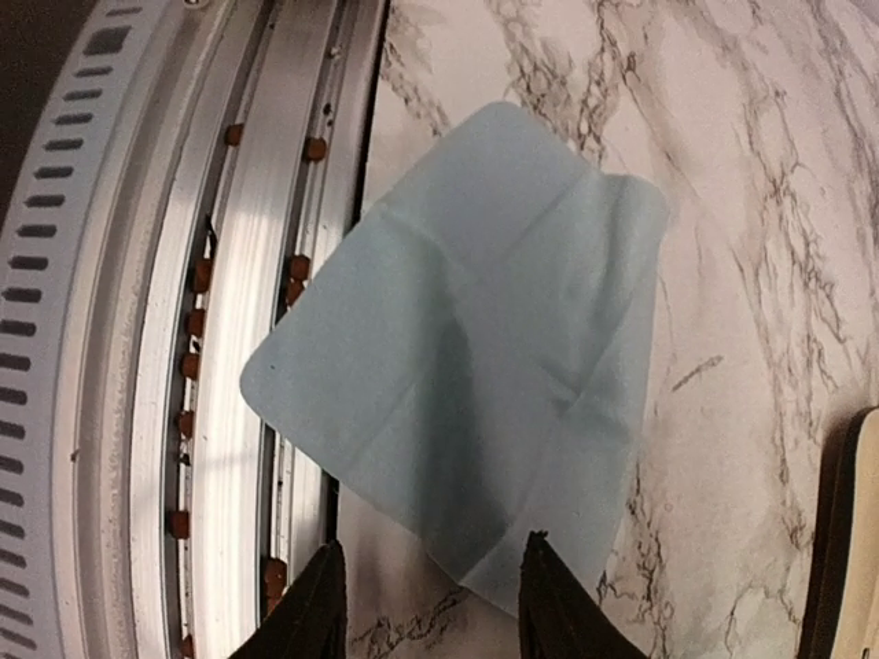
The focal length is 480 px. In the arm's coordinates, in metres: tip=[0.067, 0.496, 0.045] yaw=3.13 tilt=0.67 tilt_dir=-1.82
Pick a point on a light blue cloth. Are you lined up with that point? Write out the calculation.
Light blue cloth: at (456, 367)
Going straight down, the gripper lands at: (411, 533)
Error right in the image: about 0.013 m
Error up in the image: about 0.047 m
Image right, in the arm's axes = (cos(yaw), sin(yaw)) = (cos(3.13), sin(3.13)) = (-1.000, 0.012)
Image up, in the arm's axes = (-sin(yaw), cos(yaw)) = (-0.012, -1.000)
Move = error right * image right + error up * image up = 0.013 * (-1.000, 0.012) + 0.047 * (-0.012, -1.000) = (-0.014, -0.047) m
Target = tip + move = (0.067, 0.496) + (-0.014, -0.047) = (0.053, 0.449) m
Length of the move = sqrt((-0.014)^2 + (-0.047)^2) = 0.049 m
Lined up (within 0.02 m)? 0.049 >= 0.02, so no
